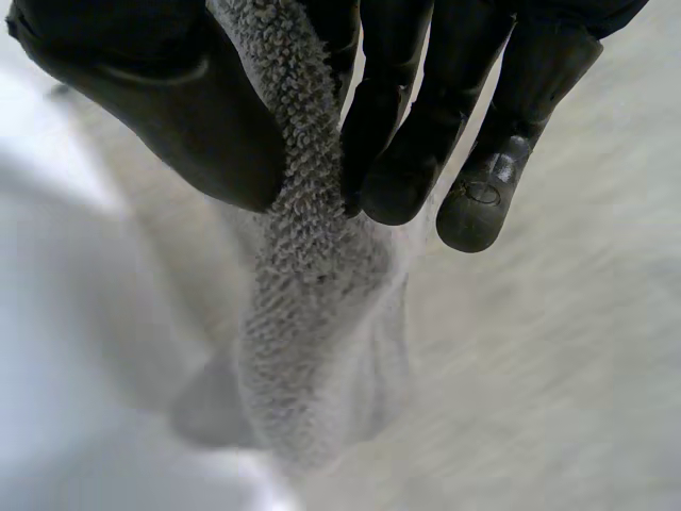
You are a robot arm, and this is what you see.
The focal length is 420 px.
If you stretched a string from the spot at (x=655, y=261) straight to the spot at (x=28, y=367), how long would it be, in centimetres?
70.9 cm
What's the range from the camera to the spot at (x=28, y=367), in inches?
16.0 in
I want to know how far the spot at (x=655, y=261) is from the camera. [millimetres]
510 mm
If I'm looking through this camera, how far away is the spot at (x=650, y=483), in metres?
0.471 m
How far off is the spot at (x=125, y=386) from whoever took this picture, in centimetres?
47.9 cm
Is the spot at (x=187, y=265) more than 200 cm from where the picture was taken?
No
